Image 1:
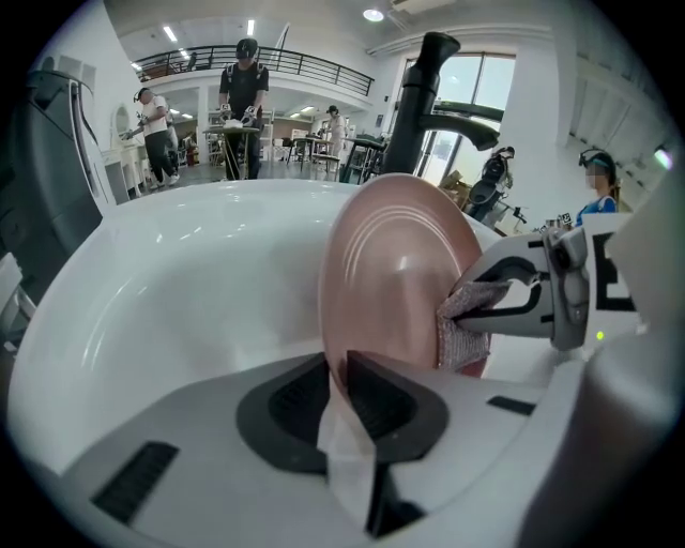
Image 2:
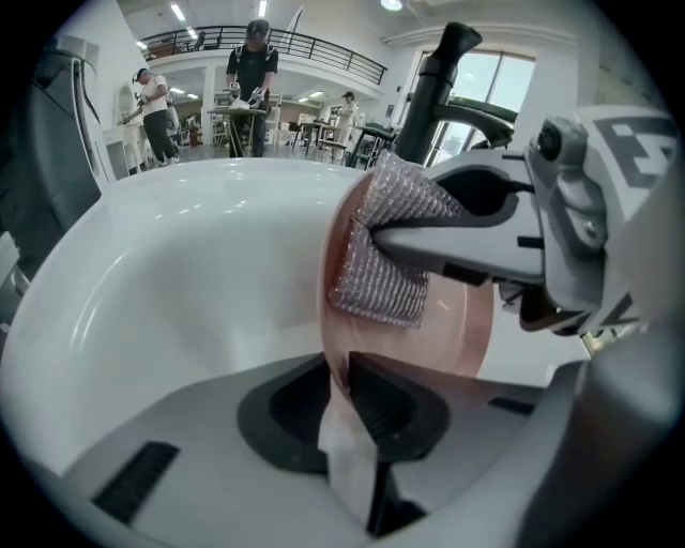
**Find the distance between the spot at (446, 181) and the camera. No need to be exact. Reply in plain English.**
The distance from the camera to the spot at (446, 181) is 0.08 m.

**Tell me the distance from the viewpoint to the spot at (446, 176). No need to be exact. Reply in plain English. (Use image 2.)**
The range from the camera to the spot at (446, 176) is 0.08 m.

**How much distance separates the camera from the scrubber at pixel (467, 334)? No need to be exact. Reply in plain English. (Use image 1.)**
The distance from the camera to the scrubber at pixel (467, 334) is 0.14 m.

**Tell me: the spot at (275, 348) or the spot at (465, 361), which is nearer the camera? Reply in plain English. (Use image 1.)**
Checking the spot at (275, 348) against the spot at (465, 361), the one with less depth is the spot at (275, 348).

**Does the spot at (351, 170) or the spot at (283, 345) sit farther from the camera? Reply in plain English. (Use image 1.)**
Between the spot at (351, 170) and the spot at (283, 345), the more distant from the lens is the spot at (351, 170).

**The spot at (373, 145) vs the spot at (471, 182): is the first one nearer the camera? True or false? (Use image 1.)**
True.

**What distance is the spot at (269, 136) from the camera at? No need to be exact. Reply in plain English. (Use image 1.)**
Relative to the camera, the spot at (269, 136) sits at a depth of 3.68 m.

